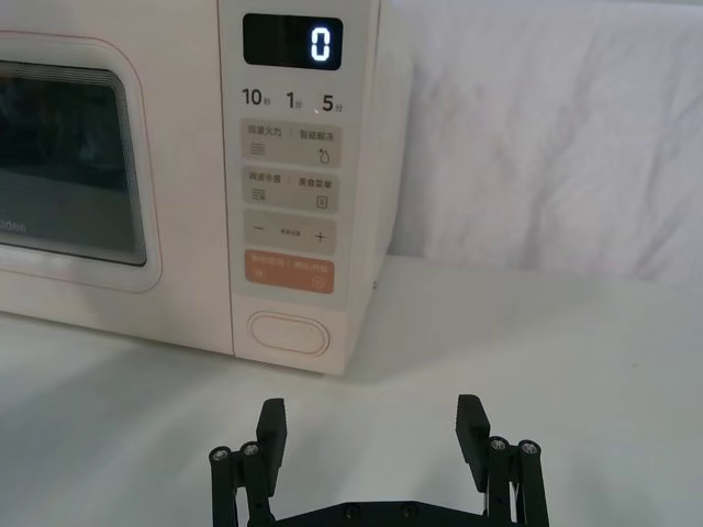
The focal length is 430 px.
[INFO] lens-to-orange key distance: 10.7 inches.
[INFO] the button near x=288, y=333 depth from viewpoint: 11.5 inches.
